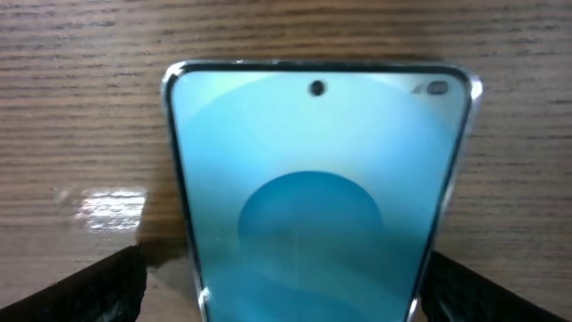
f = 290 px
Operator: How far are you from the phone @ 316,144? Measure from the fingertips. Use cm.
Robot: Looks like 4.4 centimeters.
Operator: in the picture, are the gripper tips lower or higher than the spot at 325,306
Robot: The gripper tips are higher in the picture.
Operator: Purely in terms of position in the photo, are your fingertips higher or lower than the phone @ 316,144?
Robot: In the photo, the fingertips appear lower than the phone @ 316,144.
